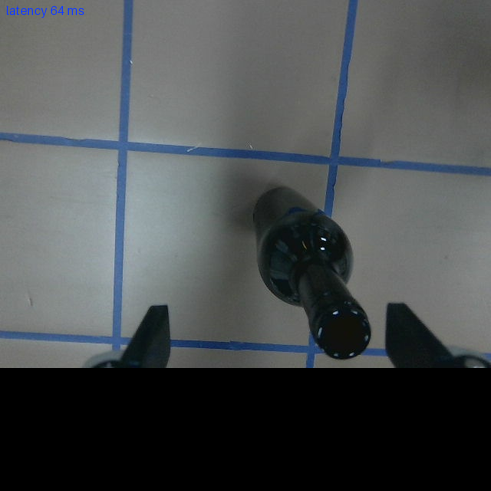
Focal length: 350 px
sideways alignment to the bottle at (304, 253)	27 mm to the right
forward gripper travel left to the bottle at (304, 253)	85 mm
